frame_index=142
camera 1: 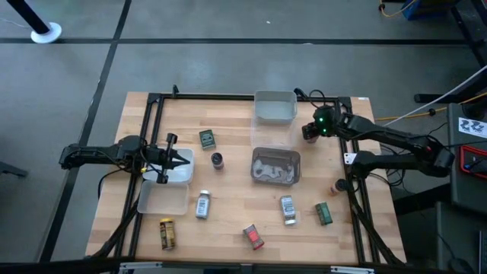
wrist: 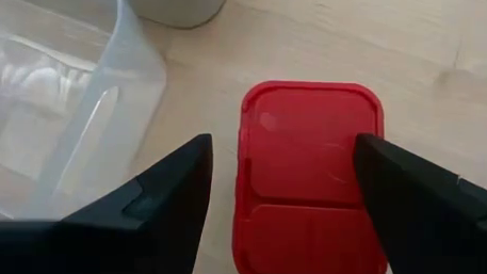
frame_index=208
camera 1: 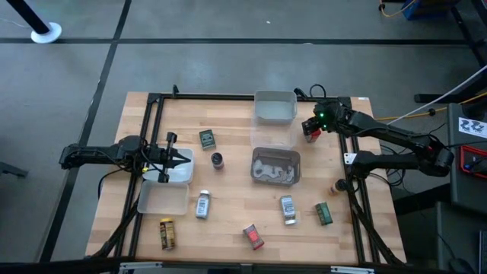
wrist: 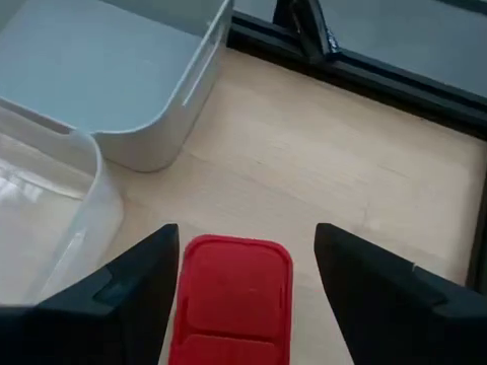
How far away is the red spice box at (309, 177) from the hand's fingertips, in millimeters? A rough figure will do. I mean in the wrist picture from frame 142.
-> 13 mm
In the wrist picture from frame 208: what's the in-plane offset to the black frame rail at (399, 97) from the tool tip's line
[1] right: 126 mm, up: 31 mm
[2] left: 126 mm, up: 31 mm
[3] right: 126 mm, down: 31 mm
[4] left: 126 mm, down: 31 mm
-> 1
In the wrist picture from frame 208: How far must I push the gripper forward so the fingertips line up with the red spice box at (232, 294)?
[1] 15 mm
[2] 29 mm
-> 1
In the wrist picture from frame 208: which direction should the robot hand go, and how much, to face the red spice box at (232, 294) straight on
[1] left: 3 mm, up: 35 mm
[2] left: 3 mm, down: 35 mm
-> 2
